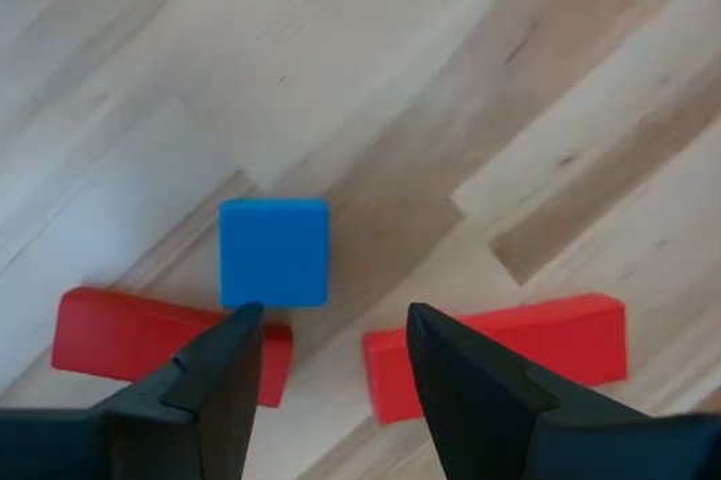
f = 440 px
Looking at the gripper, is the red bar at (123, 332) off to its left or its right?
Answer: It's left for the red bar at (123, 332).
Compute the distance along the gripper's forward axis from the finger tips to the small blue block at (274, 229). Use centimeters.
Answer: Estimated 2.6 cm.
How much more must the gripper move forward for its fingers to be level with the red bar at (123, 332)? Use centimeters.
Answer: 2.4 cm ahead.
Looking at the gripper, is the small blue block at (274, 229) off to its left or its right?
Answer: Going by the photo, left.
